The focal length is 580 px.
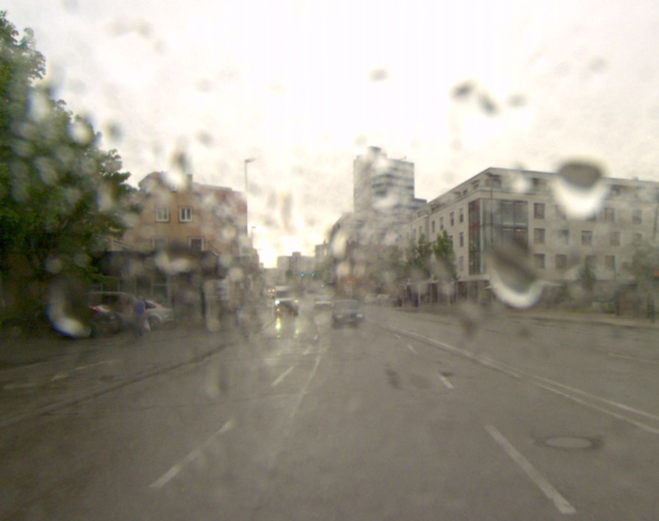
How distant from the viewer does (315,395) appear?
10.2m

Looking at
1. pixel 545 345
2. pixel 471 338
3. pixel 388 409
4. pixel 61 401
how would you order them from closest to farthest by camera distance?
pixel 388 409, pixel 61 401, pixel 545 345, pixel 471 338

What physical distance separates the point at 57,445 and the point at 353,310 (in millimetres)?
23419

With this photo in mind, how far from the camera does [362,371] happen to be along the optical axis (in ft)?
43.4

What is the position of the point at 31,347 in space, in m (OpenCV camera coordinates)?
(-10.04, 3.02, 20.25)

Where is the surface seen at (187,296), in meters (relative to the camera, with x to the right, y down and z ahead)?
(-9.76, 2.65, 41.33)

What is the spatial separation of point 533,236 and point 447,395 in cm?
6219

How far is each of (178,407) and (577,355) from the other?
420 inches

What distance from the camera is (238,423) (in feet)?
26.9

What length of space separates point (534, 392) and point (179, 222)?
45437 millimetres

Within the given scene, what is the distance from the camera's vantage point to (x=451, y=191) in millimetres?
78157

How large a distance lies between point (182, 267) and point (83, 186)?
8.02 meters

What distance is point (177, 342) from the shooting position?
22704 millimetres

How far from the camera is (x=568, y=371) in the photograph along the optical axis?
39.6 feet

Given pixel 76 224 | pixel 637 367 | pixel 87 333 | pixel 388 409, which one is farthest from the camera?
pixel 76 224

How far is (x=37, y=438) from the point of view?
777 cm

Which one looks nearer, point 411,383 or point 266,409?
point 266,409

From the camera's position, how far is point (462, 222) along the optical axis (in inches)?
2824

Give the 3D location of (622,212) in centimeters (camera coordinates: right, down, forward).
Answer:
(3765, -601, 7180)

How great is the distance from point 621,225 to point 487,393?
234 feet

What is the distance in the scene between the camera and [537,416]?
7.77 m

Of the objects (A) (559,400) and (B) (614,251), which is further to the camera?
(B) (614,251)

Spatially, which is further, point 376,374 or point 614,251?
point 614,251
